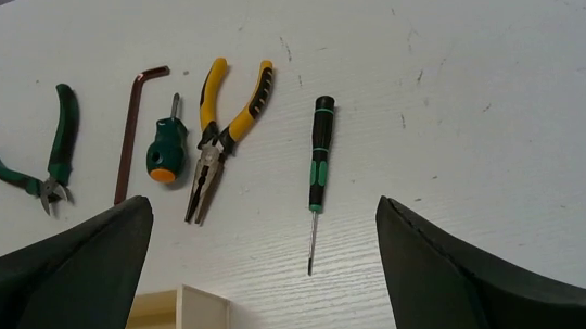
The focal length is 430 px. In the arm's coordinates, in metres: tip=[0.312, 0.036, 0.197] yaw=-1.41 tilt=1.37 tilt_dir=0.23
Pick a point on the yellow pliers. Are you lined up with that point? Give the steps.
Yellow pliers: pixel (217, 146)
Going straight down, the gripper lands at: (351, 295)
Error right in the image ~ -0.109 m
Error up in the image ~ 0.131 m
Image right, in the arm's axes = (cos(yaw), sin(yaw)) = (cos(-1.41), sin(-1.41)) = (0.160, -0.987)
Image up, in the arm's axes = (-sin(yaw), cos(yaw)) = (0.987, 0.160)
Move = error right * image right + error up * image up = -0.109 * (0.160, -0.987) + 0.131 * (0.987, 0.160) = (0.112, 0.129) m
Target = tip + move = (0.312, 0.036) + (0.112, 0.129) = (0.424, 0.165) m
Distance to move = sqrt(0.112**2 + 0.129**2) = 0.171 m
Lined up (within 0.02 m)? 0.171 >= 0.02, so no
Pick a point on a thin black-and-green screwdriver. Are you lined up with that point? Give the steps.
Thin black-and-green screwdriver: pixel (322, 124)
Going straight down, the gripper lands at: (351, 295)
Error right in the image ~ -0.012 m
Error up in the image ~ 0.136 m
Image right, in the arm's axes = (cos(yaw), sin(yaw)) = (cos(-1.41), sin(-1.41)) = (0.160, -0.987)
Image up, in the arm's axes = (-sin(yaw), cos(yaw)) = (0.987, 0.160)
Move = error right * image right + error up * image up = -0.012 * (0.160, -0.987) + 0.136 * (0.987, 0.160) = (0.132, 0.034) m
Target = tip + move = (0.312, 0.036) + (0.132, 0.034) = (0.444, 0.070) m
Distance to move = sqrt(0.132**2 + 0.034**2) = 0.136 m
Lined up (within 0.02 m)? 0.136 >= 0.02, so no
